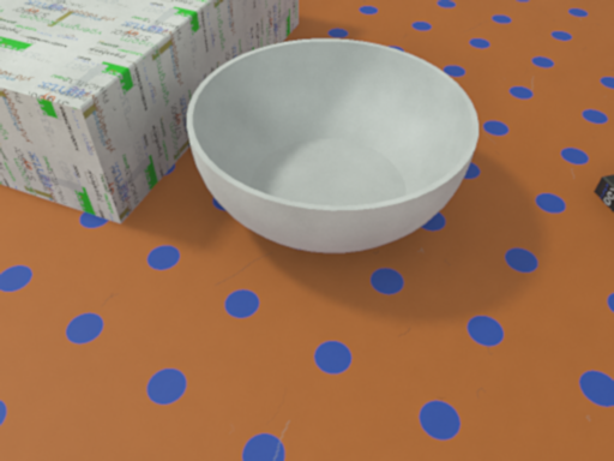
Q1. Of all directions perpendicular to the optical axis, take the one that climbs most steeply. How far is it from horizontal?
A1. 43 degrees

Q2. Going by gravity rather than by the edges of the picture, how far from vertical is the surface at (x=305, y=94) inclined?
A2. 29 degrees

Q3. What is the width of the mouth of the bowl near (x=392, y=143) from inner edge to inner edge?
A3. 138 mm

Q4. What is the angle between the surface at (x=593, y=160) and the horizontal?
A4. 0 degrees

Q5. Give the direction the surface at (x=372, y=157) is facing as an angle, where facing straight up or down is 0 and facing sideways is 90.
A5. 0 degrees

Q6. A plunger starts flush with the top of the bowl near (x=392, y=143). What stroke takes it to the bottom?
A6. 52 mm

